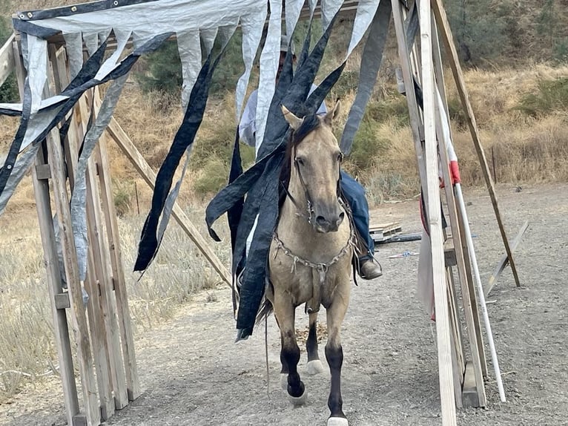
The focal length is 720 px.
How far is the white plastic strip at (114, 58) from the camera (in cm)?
501.6
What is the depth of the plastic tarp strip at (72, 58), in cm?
521.1
